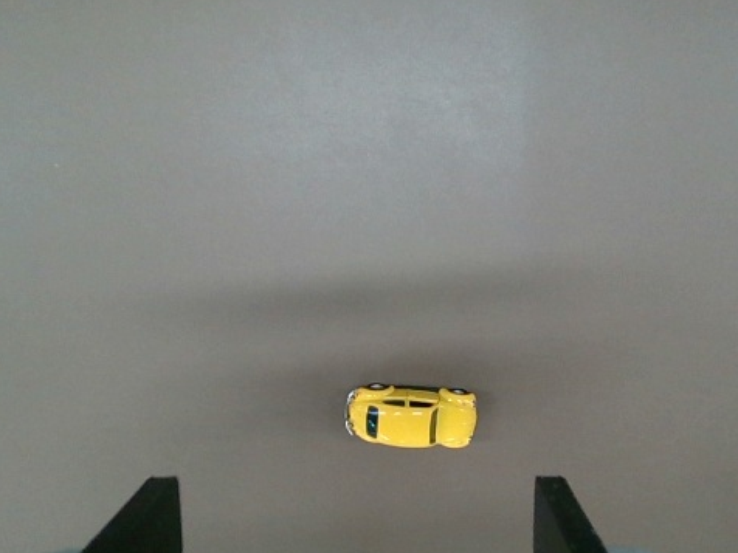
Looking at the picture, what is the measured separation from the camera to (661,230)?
48.5cm

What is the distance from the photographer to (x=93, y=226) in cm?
50.4

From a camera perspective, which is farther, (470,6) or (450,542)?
(450,542)

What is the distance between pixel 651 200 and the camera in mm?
482

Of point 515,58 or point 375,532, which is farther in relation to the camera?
point 375,532

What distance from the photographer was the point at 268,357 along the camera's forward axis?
515 mm

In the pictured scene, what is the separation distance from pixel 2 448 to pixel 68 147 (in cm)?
26.8

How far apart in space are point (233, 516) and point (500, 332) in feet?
0.933

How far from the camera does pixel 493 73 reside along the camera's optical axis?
471 millimetres

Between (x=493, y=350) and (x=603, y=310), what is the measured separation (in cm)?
9.8

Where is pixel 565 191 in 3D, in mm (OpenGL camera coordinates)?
(161, 70, -484)

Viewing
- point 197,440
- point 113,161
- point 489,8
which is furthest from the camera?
point 197,440

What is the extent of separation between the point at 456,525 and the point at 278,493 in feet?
0.524

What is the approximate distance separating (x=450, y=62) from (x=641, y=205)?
0.640 feet

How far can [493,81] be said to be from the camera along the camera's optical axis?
1.550 feet

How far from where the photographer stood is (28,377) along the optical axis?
526mm

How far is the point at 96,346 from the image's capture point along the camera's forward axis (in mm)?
519

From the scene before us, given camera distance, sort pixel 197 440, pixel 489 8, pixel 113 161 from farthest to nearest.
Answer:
pixel 197 440, pixel 113 161, pixel 489 8

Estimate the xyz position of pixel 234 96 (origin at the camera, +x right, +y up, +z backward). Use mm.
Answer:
(-107, 144, -483)

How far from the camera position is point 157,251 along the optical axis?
505mm

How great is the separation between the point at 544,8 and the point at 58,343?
1.598 feet

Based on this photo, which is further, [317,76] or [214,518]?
[214,518]

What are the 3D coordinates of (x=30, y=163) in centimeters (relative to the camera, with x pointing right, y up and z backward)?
(-27.6, 9.3, -49.8)
